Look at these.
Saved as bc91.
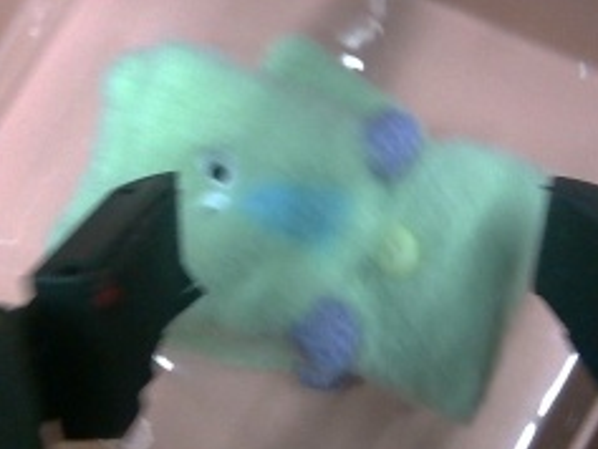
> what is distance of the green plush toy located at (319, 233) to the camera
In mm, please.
125
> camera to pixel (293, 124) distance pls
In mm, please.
128
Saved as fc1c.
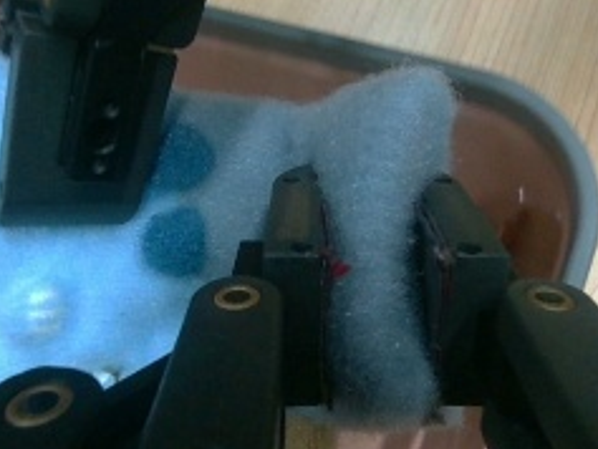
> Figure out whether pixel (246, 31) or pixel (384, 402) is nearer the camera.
pixel (384, 402)
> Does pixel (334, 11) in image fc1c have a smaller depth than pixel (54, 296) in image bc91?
nope
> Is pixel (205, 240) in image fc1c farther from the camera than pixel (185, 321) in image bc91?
nope
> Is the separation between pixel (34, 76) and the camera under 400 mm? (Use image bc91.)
yep
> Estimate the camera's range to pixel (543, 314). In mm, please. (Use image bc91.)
149
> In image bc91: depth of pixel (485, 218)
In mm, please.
121
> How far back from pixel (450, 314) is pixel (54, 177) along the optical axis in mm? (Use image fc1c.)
23
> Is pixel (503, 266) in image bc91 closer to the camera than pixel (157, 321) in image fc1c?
nope
